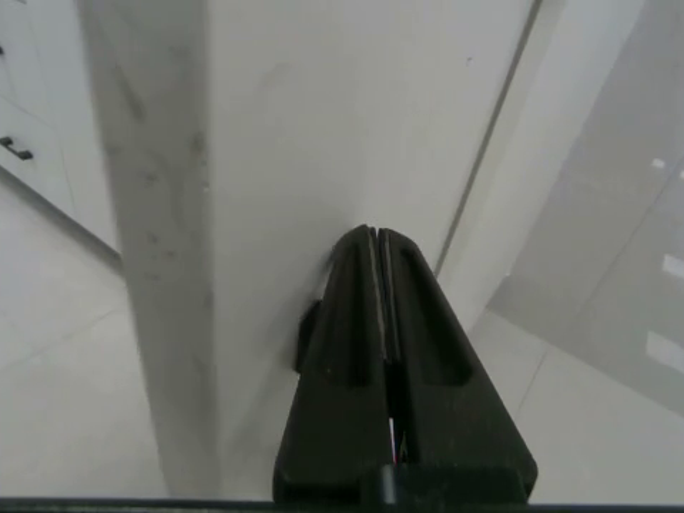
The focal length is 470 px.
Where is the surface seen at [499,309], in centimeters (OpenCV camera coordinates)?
(35.6, 12.1, 104.1)

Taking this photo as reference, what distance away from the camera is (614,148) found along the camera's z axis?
781mm

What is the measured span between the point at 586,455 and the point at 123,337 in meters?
0.923

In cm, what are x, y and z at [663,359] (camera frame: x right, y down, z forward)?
(61.4, 19.7, 87.5)

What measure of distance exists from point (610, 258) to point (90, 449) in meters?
0.961

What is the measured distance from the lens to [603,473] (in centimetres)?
83.7

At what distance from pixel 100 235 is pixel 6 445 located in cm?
38.7

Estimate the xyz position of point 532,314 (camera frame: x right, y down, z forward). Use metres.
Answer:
(0.413, 0.125, 0.998)

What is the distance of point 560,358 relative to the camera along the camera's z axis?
0.996 metres

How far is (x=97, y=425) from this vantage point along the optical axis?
773 millimetres

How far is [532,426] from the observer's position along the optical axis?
88.9 centimetres

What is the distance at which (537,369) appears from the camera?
98.9 centimetres

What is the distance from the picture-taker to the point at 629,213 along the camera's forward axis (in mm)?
809

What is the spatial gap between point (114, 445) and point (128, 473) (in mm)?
59

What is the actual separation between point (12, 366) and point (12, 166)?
0.509 meters

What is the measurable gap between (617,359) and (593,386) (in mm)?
96

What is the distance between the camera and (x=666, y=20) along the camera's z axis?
0.675 metres

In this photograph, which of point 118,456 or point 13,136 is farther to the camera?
point 13,136

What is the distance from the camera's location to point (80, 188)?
0.871 meters
